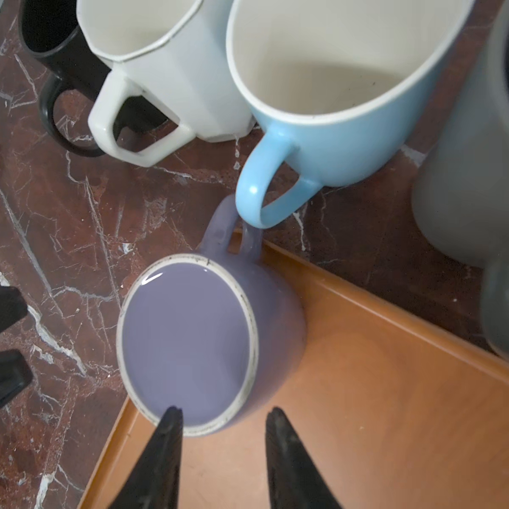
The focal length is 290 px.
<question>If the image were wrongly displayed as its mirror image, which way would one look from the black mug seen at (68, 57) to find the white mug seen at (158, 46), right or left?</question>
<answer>left</answer>
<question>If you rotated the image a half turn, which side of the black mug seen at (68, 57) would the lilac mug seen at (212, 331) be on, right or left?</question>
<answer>left</answer>
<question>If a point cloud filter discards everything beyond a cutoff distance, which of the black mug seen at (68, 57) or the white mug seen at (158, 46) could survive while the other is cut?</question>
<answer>the white mug</answer>
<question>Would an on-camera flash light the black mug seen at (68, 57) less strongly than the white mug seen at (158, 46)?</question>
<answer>yes</answer>
